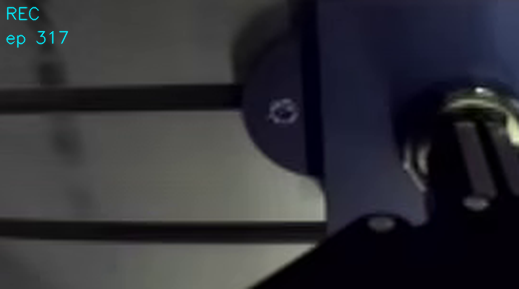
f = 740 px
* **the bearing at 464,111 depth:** 0.172 m
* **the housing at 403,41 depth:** 0.173 m
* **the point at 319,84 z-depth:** 0.183 m
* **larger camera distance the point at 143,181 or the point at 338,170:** The point at 143,181
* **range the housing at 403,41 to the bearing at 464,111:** 0.023 m
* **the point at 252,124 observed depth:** 0.206 m
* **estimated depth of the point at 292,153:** 0.209 m
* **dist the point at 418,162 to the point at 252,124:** 0.050 m
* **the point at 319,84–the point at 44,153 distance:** 0.098 m
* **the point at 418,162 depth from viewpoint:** 0.181 m
